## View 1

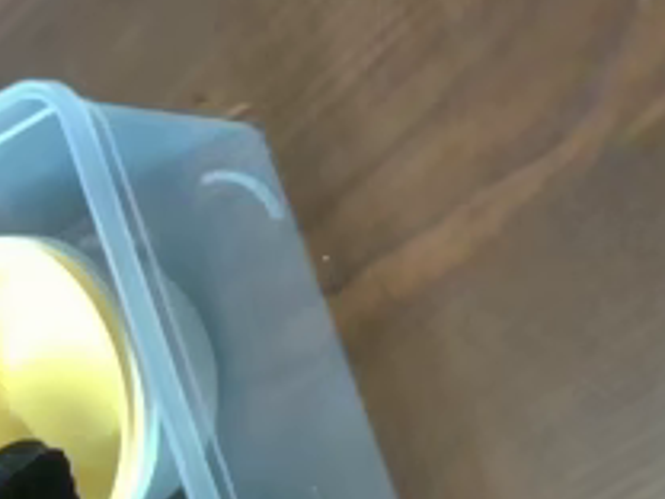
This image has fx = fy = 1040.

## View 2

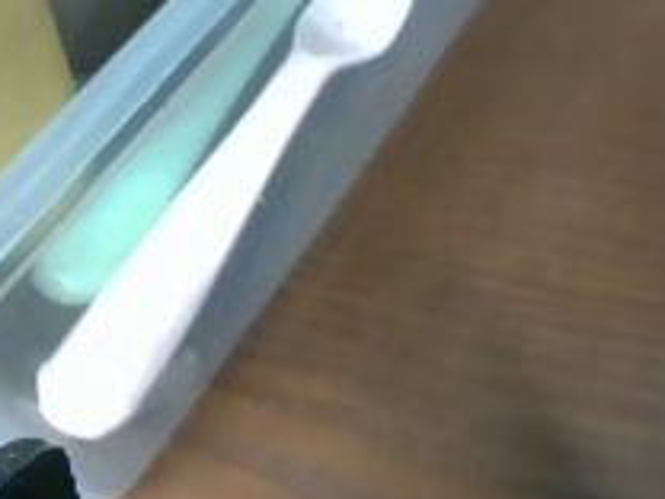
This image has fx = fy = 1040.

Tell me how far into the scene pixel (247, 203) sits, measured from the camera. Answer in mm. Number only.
176
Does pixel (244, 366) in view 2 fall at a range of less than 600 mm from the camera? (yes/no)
yes
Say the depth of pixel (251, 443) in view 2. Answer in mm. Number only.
229
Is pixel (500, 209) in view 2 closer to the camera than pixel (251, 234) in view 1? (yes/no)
yes
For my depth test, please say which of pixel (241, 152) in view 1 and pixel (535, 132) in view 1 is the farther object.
pixel (241, 152) in view 1
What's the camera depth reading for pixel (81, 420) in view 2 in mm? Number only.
170
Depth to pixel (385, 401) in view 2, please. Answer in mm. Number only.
228
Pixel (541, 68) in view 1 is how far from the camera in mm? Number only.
335
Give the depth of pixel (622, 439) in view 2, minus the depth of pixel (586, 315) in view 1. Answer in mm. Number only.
-119
